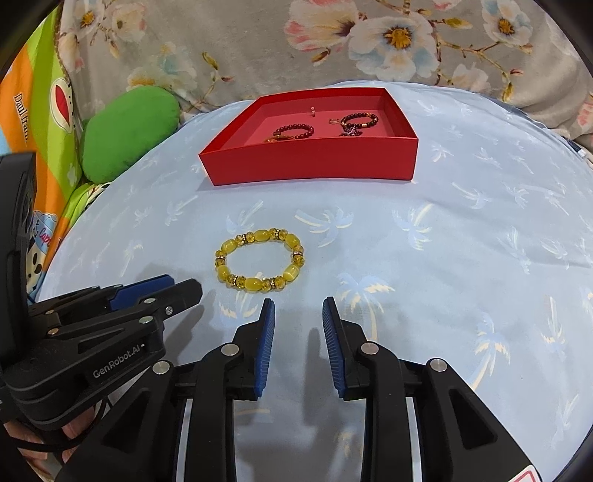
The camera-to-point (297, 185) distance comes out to 9.3 inches.
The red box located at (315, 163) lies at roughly 8.8 inches from the camera.
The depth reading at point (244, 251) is 7.8 inches.
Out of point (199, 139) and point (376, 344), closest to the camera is point (376, 344).
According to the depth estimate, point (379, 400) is 2.1 inches from the camera.
